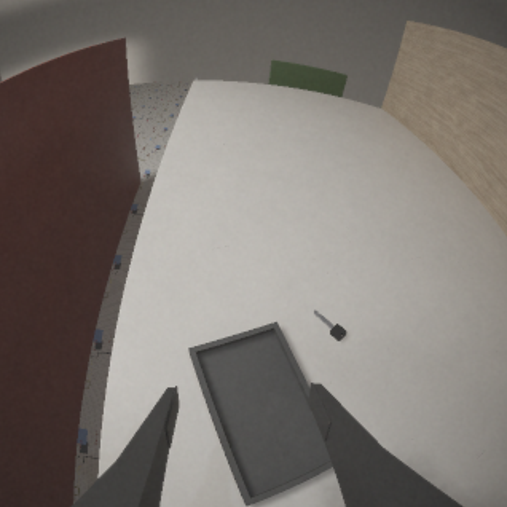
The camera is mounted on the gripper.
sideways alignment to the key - right 0.13 m
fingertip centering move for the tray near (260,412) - right 0.03 m; down 0.10 m
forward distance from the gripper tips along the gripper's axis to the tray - 0.10 m
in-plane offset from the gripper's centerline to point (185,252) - left 0.07 m; up 0.04 m
